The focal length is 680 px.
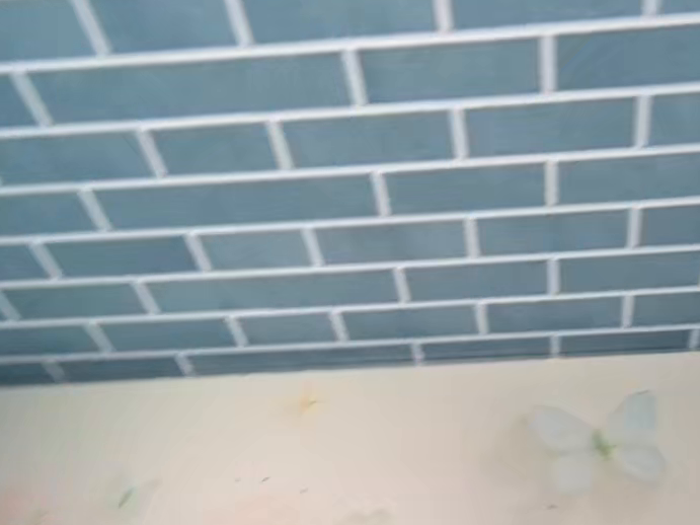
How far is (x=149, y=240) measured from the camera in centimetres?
58.5

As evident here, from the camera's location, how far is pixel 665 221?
0.49 m

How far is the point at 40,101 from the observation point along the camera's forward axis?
529mm

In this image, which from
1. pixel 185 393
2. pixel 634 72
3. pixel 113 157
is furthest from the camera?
pixel 185 393

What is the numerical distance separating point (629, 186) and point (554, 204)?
0.06m

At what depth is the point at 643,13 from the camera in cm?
41.8

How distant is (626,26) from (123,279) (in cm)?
42.4

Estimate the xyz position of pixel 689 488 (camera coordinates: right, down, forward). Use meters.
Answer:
(0.246, 0.152, 0.443)

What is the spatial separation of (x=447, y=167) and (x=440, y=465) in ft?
0.68

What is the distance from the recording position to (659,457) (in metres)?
0.47

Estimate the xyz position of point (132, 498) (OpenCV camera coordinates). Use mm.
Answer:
(-160, 173, 557)

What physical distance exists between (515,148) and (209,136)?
210 mm

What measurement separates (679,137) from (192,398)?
1.449ft

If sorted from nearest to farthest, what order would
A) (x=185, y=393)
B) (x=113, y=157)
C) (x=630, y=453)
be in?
(x=630, y=453)
(x=113, y=157)
(x=185, y=393)

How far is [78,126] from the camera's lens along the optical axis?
0.54 meters

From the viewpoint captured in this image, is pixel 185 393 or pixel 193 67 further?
pixel 185 393

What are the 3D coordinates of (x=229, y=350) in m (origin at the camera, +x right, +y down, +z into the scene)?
(-0.099, 0.078, 0.646)

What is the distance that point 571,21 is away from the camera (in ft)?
1.41

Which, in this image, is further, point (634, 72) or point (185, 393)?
point (185, 393)

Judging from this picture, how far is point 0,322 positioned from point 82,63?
0.856 ft

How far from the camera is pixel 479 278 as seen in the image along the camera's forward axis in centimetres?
55.6

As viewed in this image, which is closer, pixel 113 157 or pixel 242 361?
pixel 113 157

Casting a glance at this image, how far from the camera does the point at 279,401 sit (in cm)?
60.1
